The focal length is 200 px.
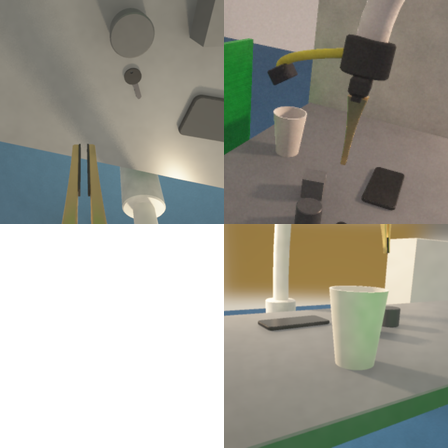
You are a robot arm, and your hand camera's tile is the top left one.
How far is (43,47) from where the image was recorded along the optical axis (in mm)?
265

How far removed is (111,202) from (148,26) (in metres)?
1.781

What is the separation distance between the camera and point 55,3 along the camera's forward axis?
0.778 feet

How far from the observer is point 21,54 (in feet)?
0.882

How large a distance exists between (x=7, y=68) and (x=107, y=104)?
0.161m

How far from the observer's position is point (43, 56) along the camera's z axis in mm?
272

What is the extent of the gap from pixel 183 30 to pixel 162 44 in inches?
1.13

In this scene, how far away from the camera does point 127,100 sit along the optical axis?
313 mm

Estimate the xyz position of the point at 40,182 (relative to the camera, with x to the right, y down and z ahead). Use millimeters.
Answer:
(-614, 599, 1626)

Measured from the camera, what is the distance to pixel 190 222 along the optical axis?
6.248ft

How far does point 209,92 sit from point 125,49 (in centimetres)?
15.3

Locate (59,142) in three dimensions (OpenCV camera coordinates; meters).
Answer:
(-0.099, 0.056, 0.359)

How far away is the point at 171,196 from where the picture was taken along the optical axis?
5.581ft

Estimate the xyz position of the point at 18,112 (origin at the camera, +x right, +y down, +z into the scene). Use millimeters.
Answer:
(-160, 2, 323)

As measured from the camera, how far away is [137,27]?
217mm

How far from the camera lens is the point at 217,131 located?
33.8 centimetres
